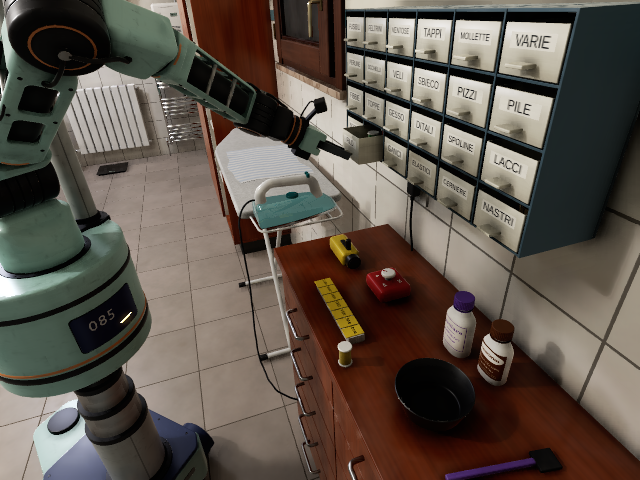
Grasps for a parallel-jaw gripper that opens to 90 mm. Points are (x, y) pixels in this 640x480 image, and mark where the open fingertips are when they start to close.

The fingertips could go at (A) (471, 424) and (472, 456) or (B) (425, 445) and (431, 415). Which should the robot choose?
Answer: B

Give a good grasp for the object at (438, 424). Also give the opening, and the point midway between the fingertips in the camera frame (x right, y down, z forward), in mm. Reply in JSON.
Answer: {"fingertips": [[426, 413], [426, 445]], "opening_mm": 56, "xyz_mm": [169, 300, 637]}

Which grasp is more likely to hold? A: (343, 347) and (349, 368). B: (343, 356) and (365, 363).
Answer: A

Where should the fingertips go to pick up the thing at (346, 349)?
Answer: [[333, 357], [356, 357]]

